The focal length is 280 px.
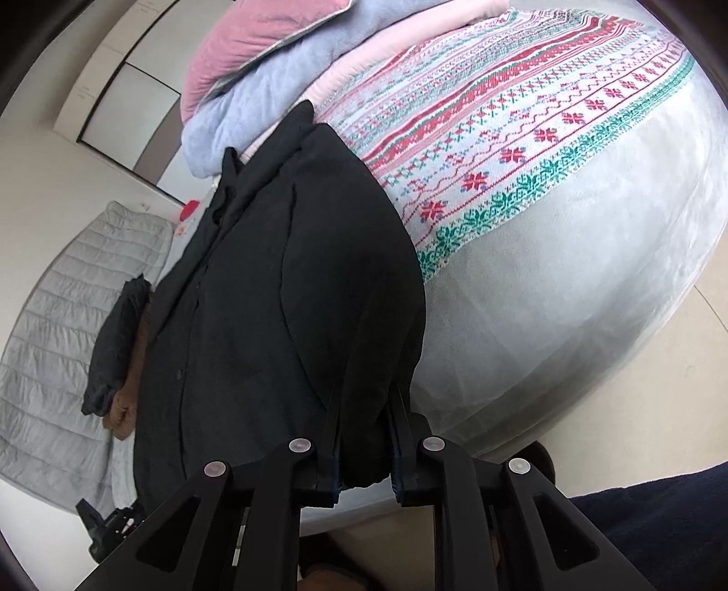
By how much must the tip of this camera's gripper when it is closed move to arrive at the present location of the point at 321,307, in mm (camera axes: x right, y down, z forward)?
(-25, -43, 23)

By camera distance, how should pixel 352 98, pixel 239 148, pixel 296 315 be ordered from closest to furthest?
1. pixel 296 315
2. pixel 352 98
3. pixel 239 148

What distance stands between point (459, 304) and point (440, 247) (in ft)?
0.101

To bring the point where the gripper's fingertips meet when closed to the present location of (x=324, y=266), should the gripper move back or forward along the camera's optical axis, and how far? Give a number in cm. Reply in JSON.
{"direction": "forward", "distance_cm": 3.2}

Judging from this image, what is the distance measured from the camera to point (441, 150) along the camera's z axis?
0.164 metres

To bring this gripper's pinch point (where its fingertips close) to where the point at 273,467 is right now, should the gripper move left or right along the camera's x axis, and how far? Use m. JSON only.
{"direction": "left", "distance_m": 0.026}

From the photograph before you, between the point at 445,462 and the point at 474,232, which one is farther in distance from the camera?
the point at 474,232

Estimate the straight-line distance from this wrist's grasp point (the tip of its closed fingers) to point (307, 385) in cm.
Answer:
3.5

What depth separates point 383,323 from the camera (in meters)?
0.114

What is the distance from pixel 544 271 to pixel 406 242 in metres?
0.068

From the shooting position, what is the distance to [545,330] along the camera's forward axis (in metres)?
0.102

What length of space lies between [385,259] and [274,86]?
0.608 metres

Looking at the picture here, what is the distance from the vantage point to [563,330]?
0.100 m

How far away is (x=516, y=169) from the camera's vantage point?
11.8 centimetres

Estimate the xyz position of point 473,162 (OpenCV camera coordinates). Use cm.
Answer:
(6.4, -9.1, 13.8)

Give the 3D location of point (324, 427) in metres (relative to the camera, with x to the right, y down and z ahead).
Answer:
(-0.013, 0.036, 0.089)

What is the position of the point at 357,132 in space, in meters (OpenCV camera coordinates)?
(-0.008, -0.214, 0.275)

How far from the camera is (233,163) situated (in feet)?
1.772

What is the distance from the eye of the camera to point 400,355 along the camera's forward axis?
0.375 ft

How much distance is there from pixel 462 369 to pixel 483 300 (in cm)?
3.1

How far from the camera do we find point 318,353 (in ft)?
0.470

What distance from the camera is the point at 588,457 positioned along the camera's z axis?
0.301 metres

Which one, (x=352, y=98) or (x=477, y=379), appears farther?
(x=352, y=98)

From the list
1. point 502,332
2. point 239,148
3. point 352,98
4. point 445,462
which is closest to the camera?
point 445,462

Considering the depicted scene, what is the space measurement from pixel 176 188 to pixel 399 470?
274.2 centimetres

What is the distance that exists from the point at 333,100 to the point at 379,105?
242 millimetres

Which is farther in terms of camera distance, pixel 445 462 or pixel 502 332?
pixel 502 332
